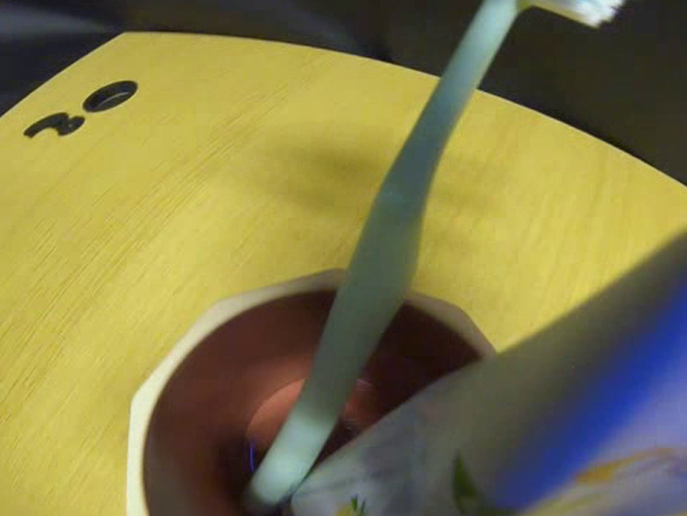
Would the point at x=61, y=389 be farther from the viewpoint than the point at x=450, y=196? no
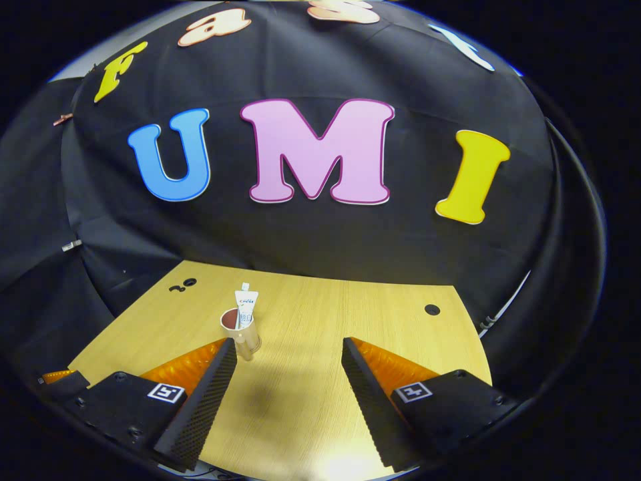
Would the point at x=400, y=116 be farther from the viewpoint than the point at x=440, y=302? no
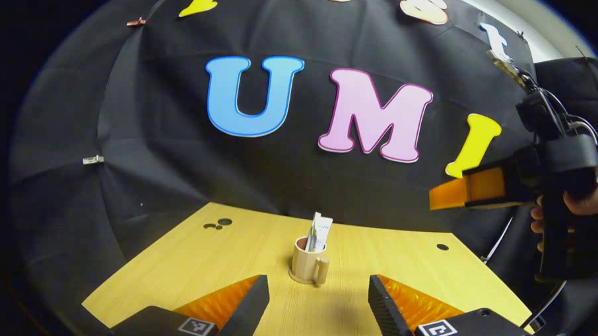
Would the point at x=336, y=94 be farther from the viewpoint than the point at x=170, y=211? no
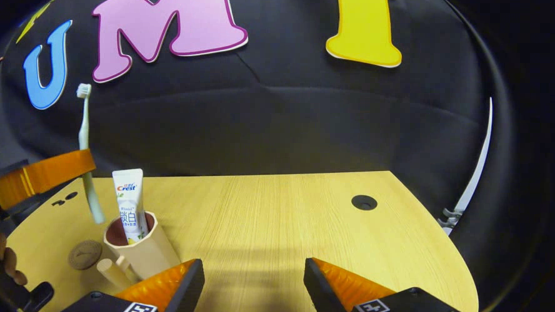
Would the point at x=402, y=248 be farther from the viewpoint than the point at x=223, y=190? no
